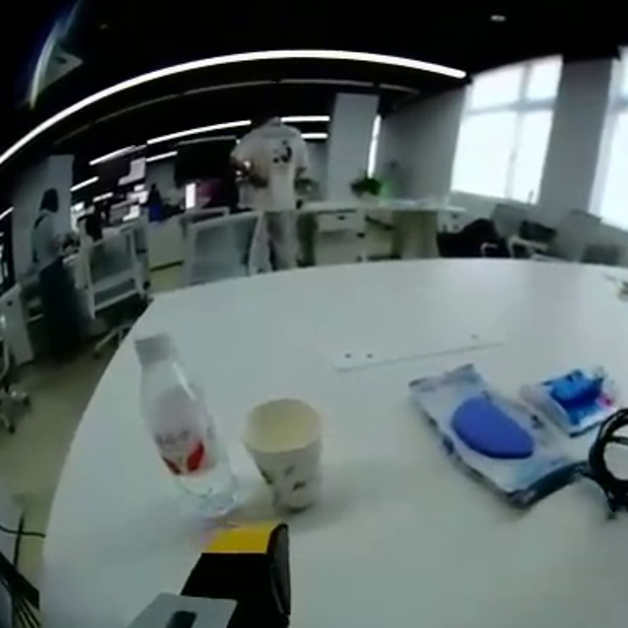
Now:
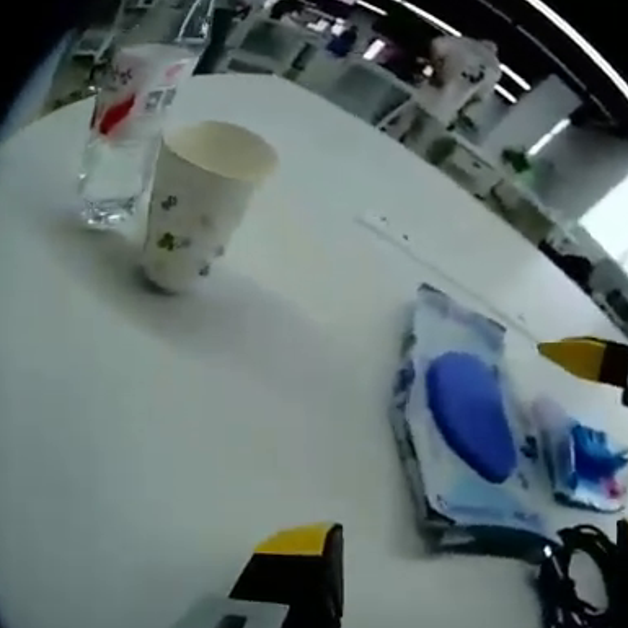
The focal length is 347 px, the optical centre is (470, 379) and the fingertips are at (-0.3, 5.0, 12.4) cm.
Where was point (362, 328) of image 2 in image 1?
[405, 436]
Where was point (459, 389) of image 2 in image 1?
[477, 425]
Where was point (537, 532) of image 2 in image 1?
[569, 464]
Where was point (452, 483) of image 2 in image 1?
[510, 473]
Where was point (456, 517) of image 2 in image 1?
[522, 486]
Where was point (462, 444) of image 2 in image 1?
[500, 452]
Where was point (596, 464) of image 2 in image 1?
[583, 396]
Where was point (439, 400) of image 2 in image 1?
[473, 440]
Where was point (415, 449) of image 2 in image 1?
[480, 473]
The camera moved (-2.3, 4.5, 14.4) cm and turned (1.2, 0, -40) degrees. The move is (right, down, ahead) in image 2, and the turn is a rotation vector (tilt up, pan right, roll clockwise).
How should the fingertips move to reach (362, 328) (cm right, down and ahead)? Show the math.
Match in image 1: (405, 436)
Lens distortion: small
With the camera's turn undone = (405, 436) rotated by (-1.2, 0, 40) degrees = (381, 388)
Shift in y = 388 - 328 = 60 px
Pixels from centre = 388 - 379 = 9 px
Depth = (focal length × move down - pixels from centre × move ahead) / shift = (347 × 4.5 - 9 × 14.4) / 60 = (1561.5 - 129.6) / 60 = 1431.9 / 60 = 23.9 cm
Right of the camera ≈ -7.7 cm
Down from the camera ≈ -3.6 cm
From the fingertips = (right, down, depth) - fingertips = (-7.7, -3.6, 23.9) - (-0.3, 5.0, 12.4) = (-7.4, -8.6, 11.5) cm
Between the fingers? no
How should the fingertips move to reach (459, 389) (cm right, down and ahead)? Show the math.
Match in image 1: (477, 425)
Lens distortion: small
With the camera's turn undone = (477, 425) rotated by (-1.2, 0, 40) degrees = (443, 426)
Shift in y = 426 - 389 = 37 px
Pixels from centre = 426 - 379 = 47 px
Depth = (focal length × move down - pixels from centre × move ahead) / shift = (347 × 4.5 - 47 × 14.4) / 37 = (1561.5 - 676.8) / 37 = 884.7 / 37 = 23.9 cm
Right of the camera = (x - centre x) × depth / focal length = (459 - 470) × 23.9 / 347 = -0.8 cm
Down from the camera = (y - centre y) × depth / focal length = (389 - 379) × 23.9 / 347 = 0.7 cm
From the fingertips = (right, down, depth) - fingertips = (-0.8, 0.7, 23.9) - (-0.3, 5.0, 12.4) = (-0.5, -4.3, 11.5) cm
Between the fingers? no
